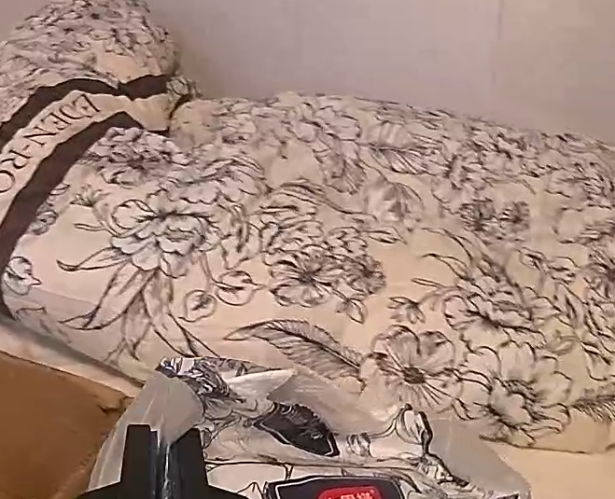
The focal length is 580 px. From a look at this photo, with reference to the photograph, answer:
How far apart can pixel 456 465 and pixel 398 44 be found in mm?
1161

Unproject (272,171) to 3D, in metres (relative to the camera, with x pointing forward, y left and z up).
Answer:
(0.693, 0.041, 0.094)

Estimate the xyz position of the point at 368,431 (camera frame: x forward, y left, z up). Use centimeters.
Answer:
(14.6, -1.7, -4.7)

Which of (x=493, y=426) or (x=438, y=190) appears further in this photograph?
(x=438, y=190)

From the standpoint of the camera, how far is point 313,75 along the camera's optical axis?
124.5 cm

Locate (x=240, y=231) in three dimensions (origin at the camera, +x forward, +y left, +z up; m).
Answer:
(0.609, 0.071, 0.019)

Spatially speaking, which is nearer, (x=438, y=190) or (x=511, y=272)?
(x=511, y=272)

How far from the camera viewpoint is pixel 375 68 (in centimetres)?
120.6

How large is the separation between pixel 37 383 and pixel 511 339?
44.6 centimetres

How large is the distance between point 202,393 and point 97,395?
228 mm

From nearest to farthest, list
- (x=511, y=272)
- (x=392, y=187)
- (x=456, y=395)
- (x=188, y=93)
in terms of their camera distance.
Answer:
1. (x=456, y=395)
2. (x=511, y=272)
3. (x=392, y=187)
4. (x=188, y=93)

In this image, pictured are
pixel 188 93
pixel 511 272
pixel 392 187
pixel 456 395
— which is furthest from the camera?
pixel 188 93

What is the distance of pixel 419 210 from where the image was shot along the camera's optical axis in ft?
2.412

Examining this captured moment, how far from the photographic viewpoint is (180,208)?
61.7 cm

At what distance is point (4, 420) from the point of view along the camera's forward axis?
382 mm

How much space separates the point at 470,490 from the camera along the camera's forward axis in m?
0.135

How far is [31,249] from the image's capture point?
22.84 inches

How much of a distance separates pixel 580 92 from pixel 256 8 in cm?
73.1

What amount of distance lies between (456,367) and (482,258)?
0.526ft

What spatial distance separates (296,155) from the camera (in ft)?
2.368

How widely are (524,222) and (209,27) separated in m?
0.878

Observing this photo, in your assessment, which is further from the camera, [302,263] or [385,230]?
[385,230]

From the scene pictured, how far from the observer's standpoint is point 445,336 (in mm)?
567
